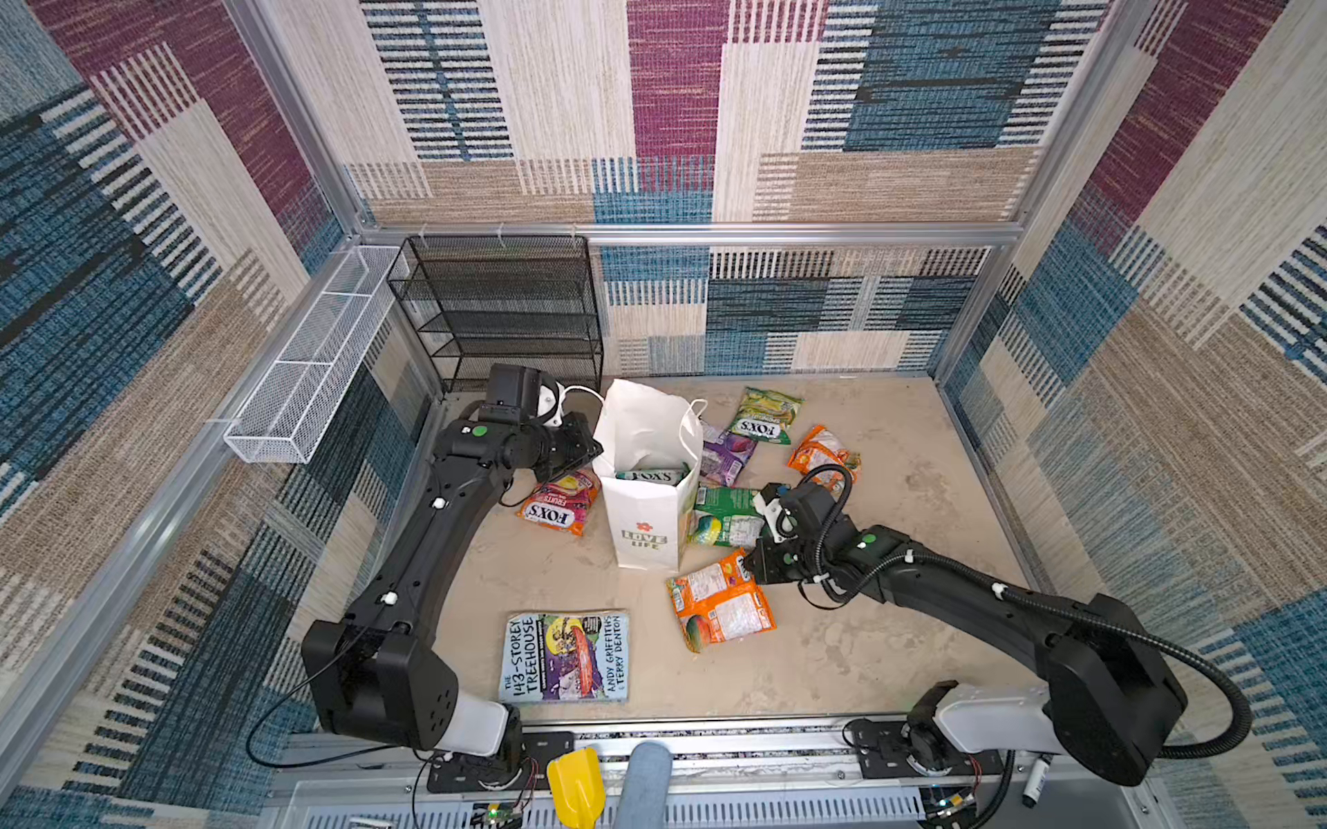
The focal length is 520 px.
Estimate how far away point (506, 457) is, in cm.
56.3
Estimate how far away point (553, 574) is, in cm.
94.5
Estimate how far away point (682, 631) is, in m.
0.852
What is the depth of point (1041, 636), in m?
0.456
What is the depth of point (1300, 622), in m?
0.562
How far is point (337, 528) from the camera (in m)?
0.884
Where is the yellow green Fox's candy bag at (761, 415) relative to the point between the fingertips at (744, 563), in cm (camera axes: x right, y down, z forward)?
7.5, -24.9, 26.9
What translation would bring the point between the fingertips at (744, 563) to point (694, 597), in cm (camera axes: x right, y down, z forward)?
-8.2, 5.7, 0.4
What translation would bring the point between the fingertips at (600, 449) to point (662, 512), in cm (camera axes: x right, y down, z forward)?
9.5, 9.2, -2.8
